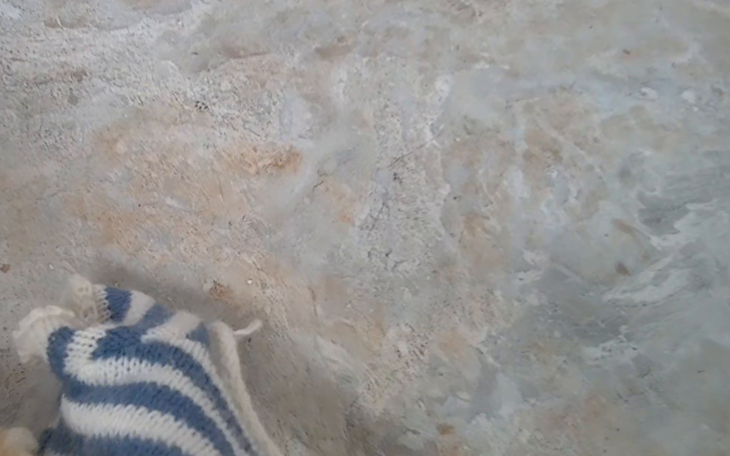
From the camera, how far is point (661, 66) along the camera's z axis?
309 millimetres

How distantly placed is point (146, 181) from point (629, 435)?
19.8 centimetres

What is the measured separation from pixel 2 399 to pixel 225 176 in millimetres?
121

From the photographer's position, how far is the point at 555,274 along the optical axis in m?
0.25

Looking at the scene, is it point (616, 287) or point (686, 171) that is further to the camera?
point (686, 171)

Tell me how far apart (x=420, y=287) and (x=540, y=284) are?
4.5 cm

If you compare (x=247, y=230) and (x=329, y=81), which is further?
(x=329, y=81)

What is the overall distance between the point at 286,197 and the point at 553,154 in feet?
0.37

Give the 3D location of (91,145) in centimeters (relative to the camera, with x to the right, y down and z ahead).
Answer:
(-11.8, -3.4, 23.1)

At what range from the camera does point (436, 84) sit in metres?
0.28

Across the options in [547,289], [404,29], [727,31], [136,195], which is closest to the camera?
[136,195]

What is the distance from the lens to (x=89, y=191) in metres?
0.22

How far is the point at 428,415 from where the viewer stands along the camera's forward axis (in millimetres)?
214

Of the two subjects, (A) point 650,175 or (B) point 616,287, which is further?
(A) point 650,175

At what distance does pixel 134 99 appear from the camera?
0.804ft

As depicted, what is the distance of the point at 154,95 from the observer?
0.815 ft

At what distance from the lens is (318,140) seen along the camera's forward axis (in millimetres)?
255

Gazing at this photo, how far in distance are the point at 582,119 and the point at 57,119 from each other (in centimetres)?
22.8

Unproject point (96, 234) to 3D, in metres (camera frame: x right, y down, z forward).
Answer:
(-0.108, 0.002, 0.213)

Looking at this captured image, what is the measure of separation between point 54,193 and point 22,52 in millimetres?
77

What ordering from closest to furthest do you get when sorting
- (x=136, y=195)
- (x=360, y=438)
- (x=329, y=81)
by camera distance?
(x=360, y=438), (x=136, y=195), (x=329, y=81)

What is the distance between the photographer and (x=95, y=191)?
0.727 ft

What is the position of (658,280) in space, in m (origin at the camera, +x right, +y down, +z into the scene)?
(0.104, 0.021, 0.259)
